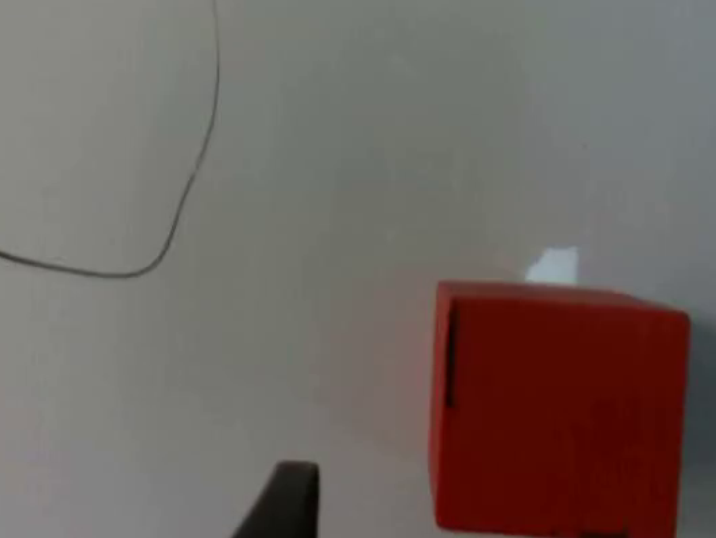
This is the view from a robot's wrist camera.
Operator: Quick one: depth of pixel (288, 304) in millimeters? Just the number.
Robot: 230
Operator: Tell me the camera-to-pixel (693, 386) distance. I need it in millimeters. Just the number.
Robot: 222
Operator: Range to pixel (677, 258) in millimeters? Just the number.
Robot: 223
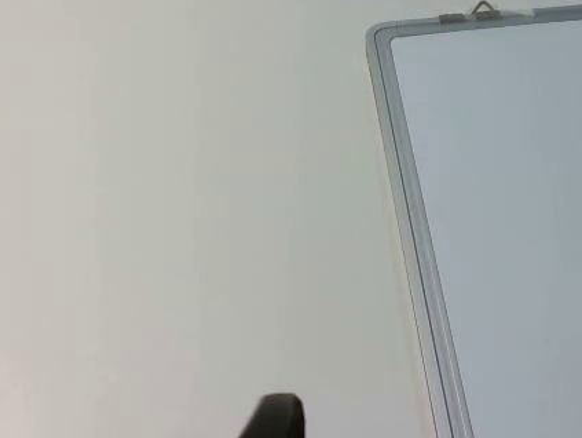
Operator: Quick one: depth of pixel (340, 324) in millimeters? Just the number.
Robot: 461
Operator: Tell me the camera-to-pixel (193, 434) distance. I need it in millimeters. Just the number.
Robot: 427
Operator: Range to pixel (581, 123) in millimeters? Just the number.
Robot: 542
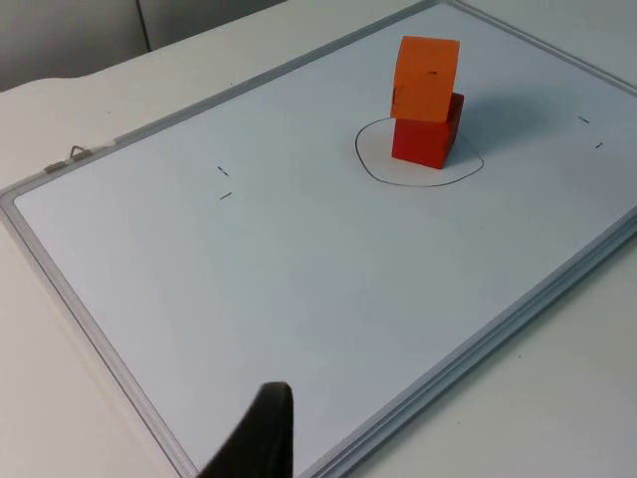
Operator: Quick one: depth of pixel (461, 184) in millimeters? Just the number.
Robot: 560
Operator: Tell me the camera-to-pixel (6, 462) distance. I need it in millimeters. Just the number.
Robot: 401
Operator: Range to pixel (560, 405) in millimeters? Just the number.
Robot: 420
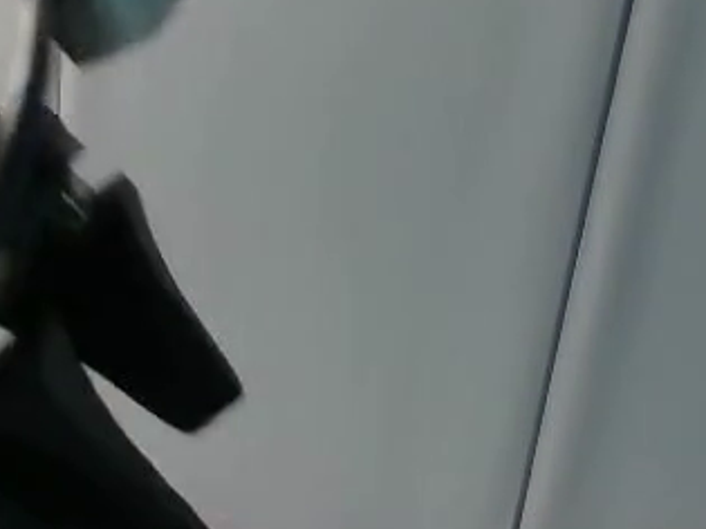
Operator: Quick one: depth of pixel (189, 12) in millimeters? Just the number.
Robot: 867
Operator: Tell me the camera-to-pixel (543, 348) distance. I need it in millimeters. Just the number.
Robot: 783
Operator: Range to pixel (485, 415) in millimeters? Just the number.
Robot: 815
